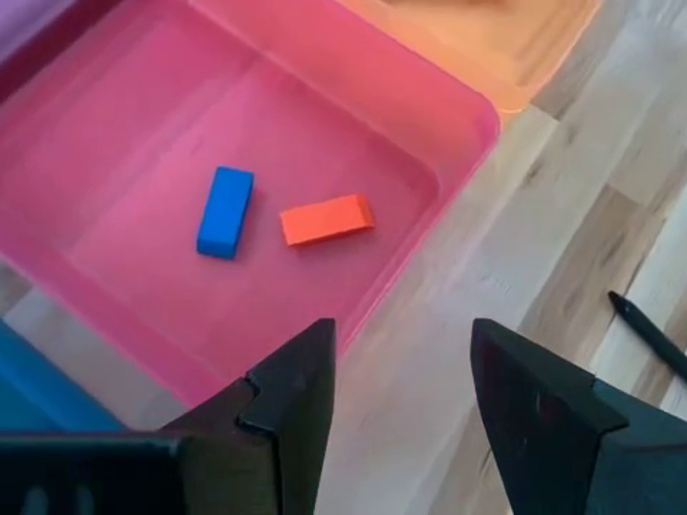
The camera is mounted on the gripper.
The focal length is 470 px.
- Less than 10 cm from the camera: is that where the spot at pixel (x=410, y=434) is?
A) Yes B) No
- B
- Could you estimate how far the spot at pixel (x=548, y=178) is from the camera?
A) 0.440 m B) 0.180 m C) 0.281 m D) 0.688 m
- C
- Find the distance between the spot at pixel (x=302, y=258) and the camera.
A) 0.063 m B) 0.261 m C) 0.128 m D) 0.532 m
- B
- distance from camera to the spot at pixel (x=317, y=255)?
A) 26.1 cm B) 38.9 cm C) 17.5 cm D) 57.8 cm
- A
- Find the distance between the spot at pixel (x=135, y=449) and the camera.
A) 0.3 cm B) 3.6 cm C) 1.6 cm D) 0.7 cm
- B
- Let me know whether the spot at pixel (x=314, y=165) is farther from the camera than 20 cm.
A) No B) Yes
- B
